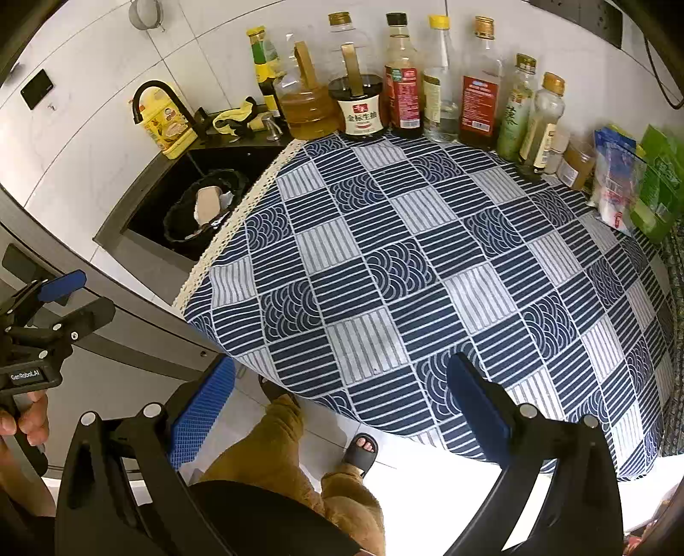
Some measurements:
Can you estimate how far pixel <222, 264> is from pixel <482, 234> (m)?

0.382

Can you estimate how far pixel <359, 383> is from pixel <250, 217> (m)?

0.308

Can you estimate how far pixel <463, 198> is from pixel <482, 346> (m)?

0.218

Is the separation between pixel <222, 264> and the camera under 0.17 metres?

No

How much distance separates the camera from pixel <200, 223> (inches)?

20.2

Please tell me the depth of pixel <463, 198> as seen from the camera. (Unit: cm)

34.5

